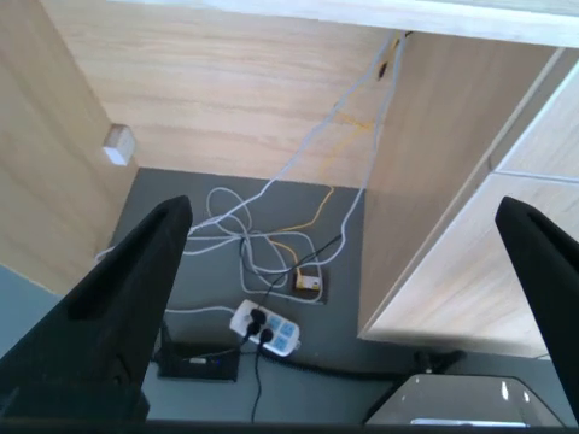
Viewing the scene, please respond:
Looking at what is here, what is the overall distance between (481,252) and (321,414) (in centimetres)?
62.0

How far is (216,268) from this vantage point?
3.419ft

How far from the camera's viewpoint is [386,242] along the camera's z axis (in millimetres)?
730

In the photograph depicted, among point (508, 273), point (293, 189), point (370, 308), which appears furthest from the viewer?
point (293, 189)

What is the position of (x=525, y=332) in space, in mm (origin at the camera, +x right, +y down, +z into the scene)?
(461, 225, 753)

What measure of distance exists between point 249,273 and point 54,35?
641mm

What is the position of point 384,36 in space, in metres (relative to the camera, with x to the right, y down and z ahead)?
(0.174, -0.327, 0.726)

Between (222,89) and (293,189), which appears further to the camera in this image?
(293,189)

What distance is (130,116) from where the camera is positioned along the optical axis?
3.294 feet

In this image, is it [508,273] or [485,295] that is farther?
[485,295]

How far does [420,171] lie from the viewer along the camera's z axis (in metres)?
0.539

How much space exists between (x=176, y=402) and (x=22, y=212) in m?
0.504

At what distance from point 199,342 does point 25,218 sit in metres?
0.438

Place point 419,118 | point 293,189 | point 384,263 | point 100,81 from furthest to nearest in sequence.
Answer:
point 293,189 → point 100,81 → point 384,263 → point 419,118

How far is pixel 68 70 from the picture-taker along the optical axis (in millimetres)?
867

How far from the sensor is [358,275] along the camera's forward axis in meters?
1.032

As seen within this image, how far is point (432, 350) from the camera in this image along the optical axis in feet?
3.141

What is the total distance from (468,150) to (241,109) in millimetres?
647

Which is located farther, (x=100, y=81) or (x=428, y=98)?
(x=100, y=81)

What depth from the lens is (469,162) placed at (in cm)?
36.7

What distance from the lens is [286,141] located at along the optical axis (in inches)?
39.41

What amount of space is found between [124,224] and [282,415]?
0.629m

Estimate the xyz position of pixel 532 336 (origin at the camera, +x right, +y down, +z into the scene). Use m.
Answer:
(0.490, 0.241, 0.775)
